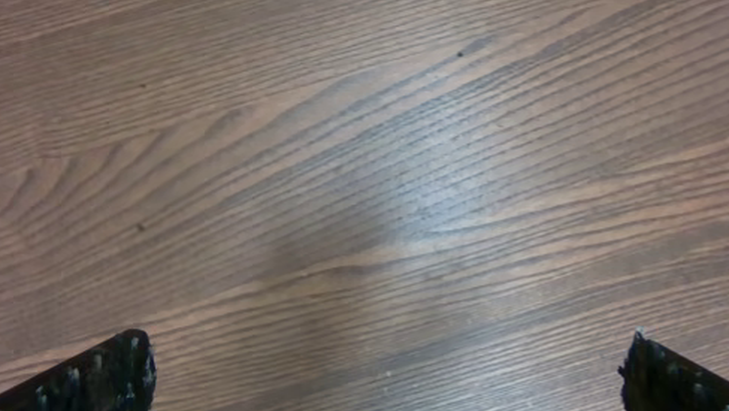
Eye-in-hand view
[INFO] the spot at x=223, y=344 camera depth: 337 mm
[INFO] the spot at x=717, y=132 camera depth: 328 mm
[INFO] the spot at x=420, y=350 camera depth: 331 mm
[INFO] the spot at x=159, y=331 camera depth: 339 mm
[INFO] the spot at x=339, y=162 camera depth: 339 mm
[INFO] the spot at x=535, y=335 camera depth: 328 mm
[INFO] the spot at x=63, y=254 camera range: 345 mm
[INFO] point-to-point distance the spot at x=420, y=350–the spot at x=535, y=335: 80 mm
